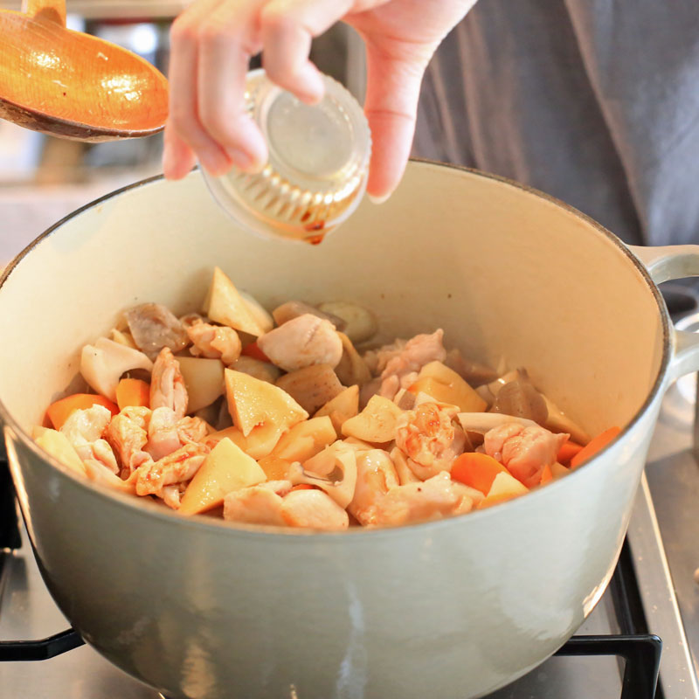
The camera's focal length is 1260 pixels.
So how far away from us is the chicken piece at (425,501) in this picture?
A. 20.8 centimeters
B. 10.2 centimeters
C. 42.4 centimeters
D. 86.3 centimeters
C
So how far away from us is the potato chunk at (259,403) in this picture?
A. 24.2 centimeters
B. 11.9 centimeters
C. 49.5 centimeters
C
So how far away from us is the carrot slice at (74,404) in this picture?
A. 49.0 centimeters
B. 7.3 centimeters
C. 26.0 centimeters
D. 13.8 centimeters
A
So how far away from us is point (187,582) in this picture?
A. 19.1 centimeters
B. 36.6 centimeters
B
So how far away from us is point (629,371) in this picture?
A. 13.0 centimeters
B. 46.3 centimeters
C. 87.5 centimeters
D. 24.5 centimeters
B
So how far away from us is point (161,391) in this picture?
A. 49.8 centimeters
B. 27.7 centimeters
A
